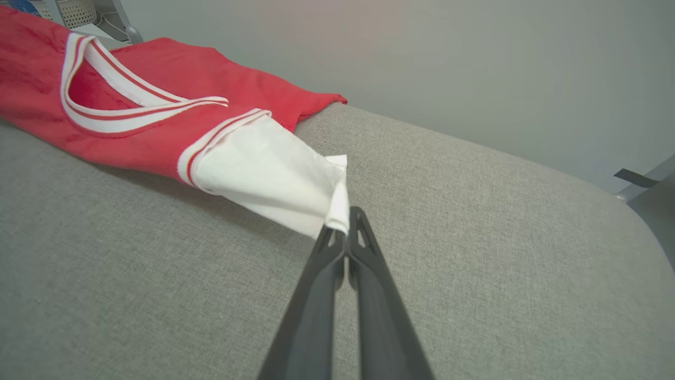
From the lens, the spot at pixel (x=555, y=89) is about 37.4 cm away.
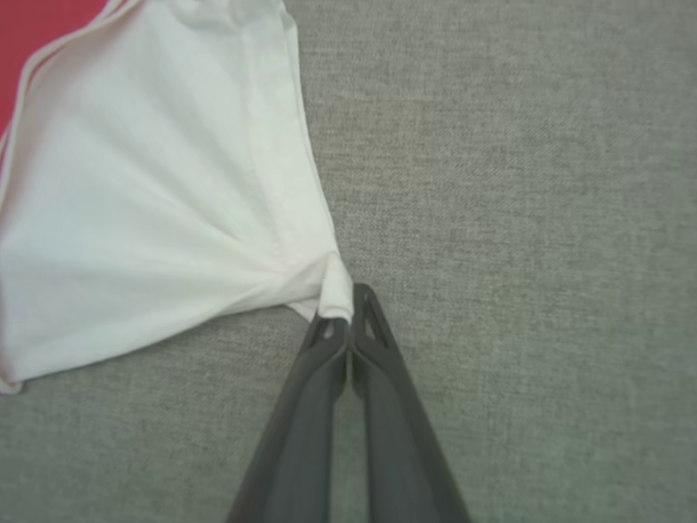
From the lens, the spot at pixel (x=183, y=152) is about 12.6 cm away.
